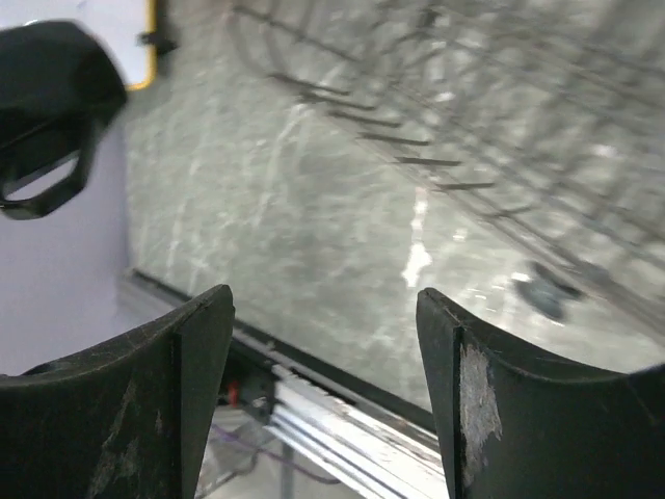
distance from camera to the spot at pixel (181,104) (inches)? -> The spot at pixel (181,104) sits about 20.1 inches away.
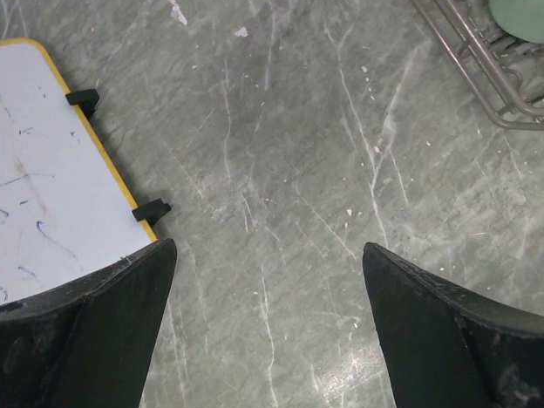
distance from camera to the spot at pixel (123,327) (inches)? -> The spot at pixel (123,327) sits about 4.0 inches away.
